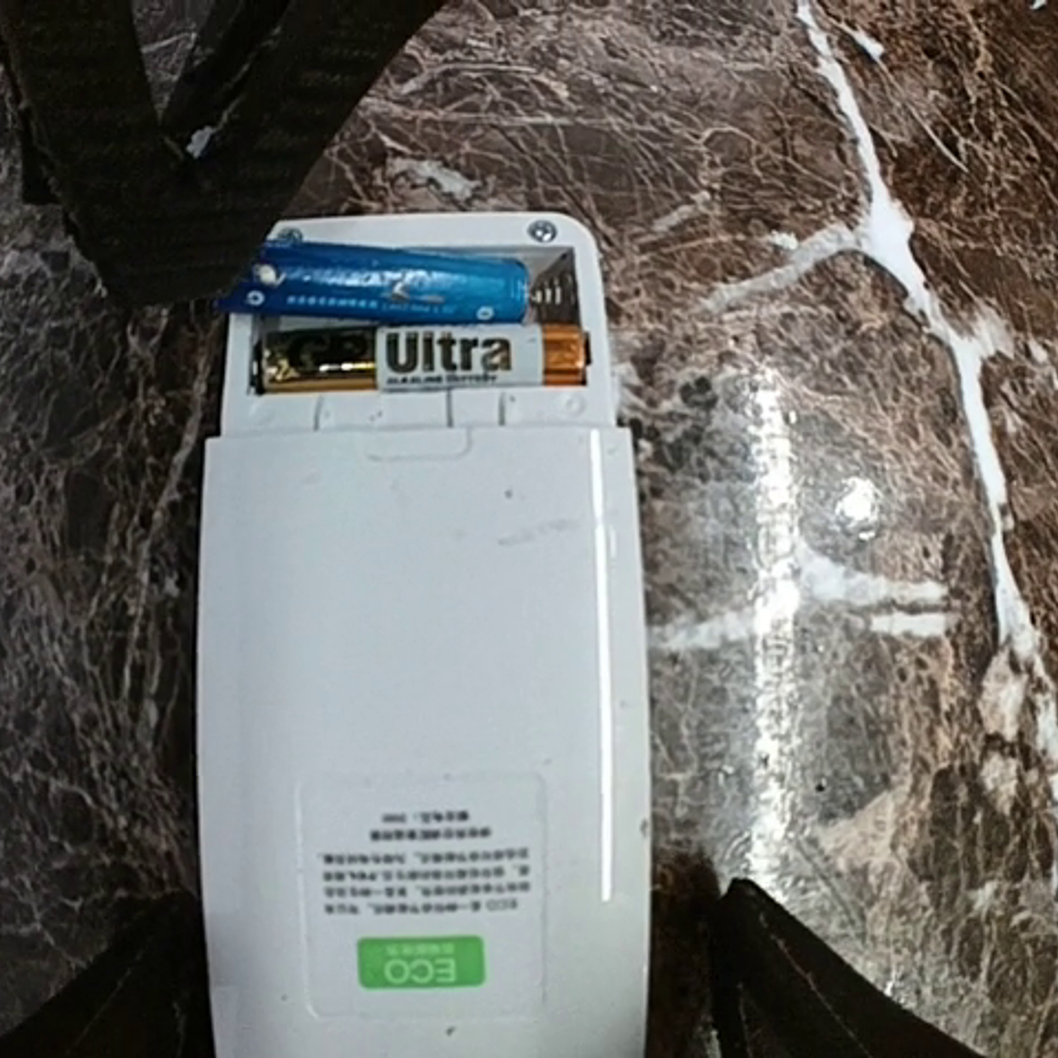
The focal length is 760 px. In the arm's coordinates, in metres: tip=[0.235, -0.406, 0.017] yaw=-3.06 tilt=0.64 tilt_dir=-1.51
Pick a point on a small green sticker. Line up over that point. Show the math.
Small green sticker: pixel (402, 959)
Going straight down, the gripper lands at: (462, 932)
Gap right in the image ≈ -0.007 m
Gap up in the image ≈ 0.001 m
Image right, in the arm's axes = (cos(yaw), sin(yaw)) = (cos(-3.06), sin(-3.06)) = (-0.997, -0.082)
Image up, in the arm's axes = (-sin(yaw), cos(yaw)) = (0.082, -0.997)
Move = gap right × image right + gap up × image up = -0.007 × (-0.997, -0.082) + 0.001 × (0.082, -0.997) = (0.007, 0.000) m
Target = tip + move = (0.235, -0.406) + (0.007, 0.000) = (0.242, -0.406) m
Length of the move = √(0.007² + 0.000²) = 0.007 m
Already lined up (within 0.02 m)? 0.007 < 0.02, so yes
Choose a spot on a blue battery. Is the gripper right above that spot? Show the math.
Blue battery: pixel (338, 281)
Going straight down, the gripper lands at: (462, 932)
Gap right in the image ≈ -0.015 m
Gap up in the image ≈ 0.086 m
Image right, in the arm's axes = (cos(yaw), sin(yaw)) = (cos(-3.06), sin(-3.06)) = (-0.997, -0.082)
Image up, in the arm's axes = (-sin(yaw), cos(yaw)) = (0.082, -0.997)
Move = gap right × image right + gap up × image up = -0.015 × (-0.997, -0.082) + 0.086 × (0.082, -0.997) = (0.022, -0.085) m
Target = tip + move = (0.235, -0.406) + (0.022, -0.085) = (0.257, -0.491) m
Length of the move = √(0.022² + (-0.085)²) = 0.088 m
Lined up (within 0.02 m)? 0.088 ≥ 0.02, so no
